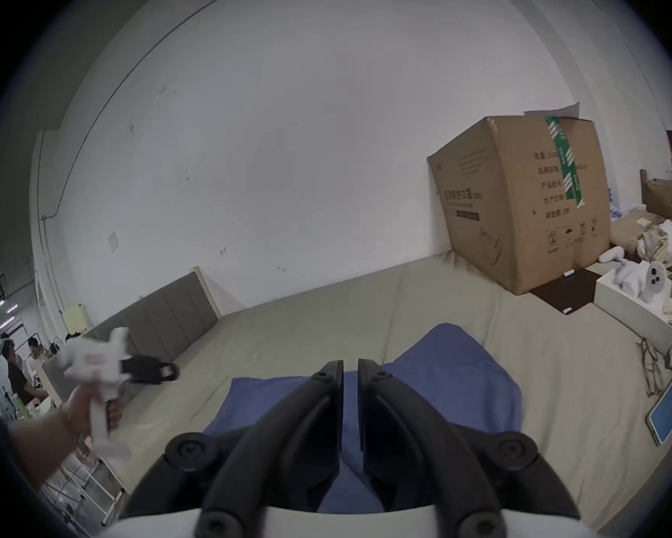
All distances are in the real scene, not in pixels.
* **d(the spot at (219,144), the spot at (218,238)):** 22.6 inches
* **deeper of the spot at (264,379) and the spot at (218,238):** the spot at (218,238)
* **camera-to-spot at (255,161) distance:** 41.4 inches
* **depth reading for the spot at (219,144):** 40.9 inches
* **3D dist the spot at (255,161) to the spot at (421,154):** 34.4 inches
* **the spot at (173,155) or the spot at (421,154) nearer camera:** the spot at (421,154)
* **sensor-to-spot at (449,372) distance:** 13.4 inches
